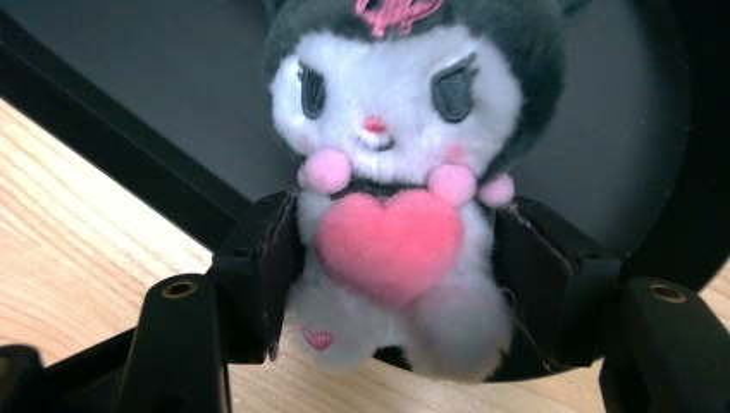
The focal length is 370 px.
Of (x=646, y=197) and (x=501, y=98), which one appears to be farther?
(x=646, y=197)

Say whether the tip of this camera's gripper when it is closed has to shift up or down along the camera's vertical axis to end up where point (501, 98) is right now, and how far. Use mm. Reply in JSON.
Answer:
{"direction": "up", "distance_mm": 32}

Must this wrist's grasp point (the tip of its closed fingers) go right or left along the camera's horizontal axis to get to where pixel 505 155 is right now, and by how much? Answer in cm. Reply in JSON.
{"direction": "right", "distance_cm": 2.0}

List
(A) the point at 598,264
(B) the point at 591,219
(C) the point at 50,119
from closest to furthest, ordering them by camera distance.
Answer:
(A) the point at 598,264, (C) the point at 50,119, (B) the point at 591,219

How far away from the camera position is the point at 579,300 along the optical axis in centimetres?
7.0

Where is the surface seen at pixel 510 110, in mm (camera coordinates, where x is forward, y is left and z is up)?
(84, -33, 22)

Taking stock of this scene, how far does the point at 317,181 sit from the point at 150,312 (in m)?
0.038

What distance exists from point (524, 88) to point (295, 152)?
53 millimetres

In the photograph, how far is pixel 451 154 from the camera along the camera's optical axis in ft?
0.252

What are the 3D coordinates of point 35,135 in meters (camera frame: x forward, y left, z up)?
(0.127, 0.113, 0.025)

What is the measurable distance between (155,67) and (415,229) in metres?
0.106

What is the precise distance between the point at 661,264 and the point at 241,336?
123 mm

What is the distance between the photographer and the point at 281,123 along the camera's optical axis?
0.264ft

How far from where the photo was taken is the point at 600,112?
12.4 centimetres

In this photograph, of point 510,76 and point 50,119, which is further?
point 50,119

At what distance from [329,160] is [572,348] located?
0.062 meters

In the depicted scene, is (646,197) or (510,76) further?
(646,197)

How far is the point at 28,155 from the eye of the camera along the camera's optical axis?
12.8cm

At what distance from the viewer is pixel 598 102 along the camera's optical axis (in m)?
0.124

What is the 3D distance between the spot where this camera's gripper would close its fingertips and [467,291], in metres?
0.040

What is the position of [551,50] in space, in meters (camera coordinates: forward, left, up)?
(0.080, -0.041, 0.034)

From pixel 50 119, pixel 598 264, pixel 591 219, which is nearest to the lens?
pixel 598 264

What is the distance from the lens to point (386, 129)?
76mm

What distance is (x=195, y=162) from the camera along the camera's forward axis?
127 millimetres

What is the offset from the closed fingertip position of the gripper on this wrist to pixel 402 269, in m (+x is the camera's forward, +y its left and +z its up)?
(-0.042, 0.002, -0.003)

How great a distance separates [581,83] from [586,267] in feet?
0.271

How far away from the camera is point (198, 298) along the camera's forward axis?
0.065m
